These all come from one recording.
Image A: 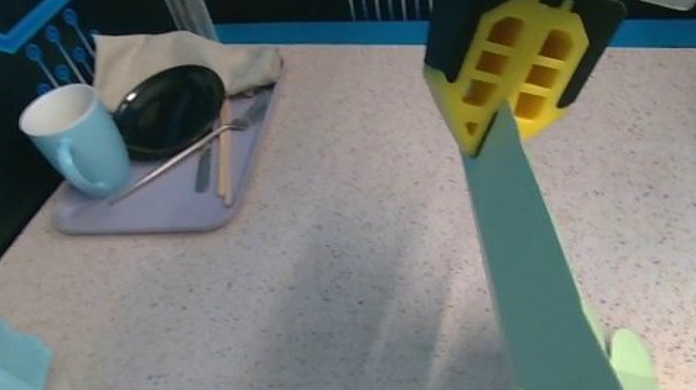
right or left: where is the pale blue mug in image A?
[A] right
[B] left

[B] left

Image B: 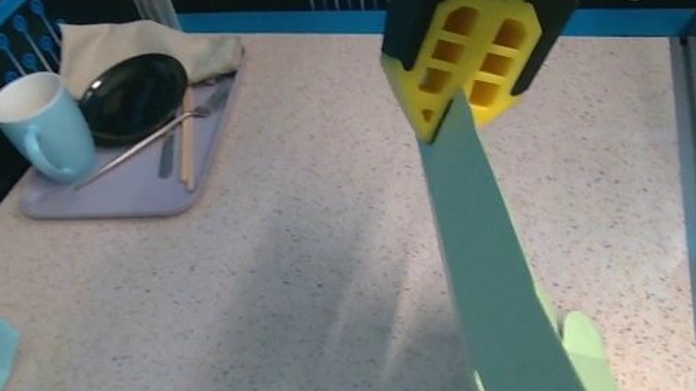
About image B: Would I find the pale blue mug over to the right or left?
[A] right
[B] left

[B] left

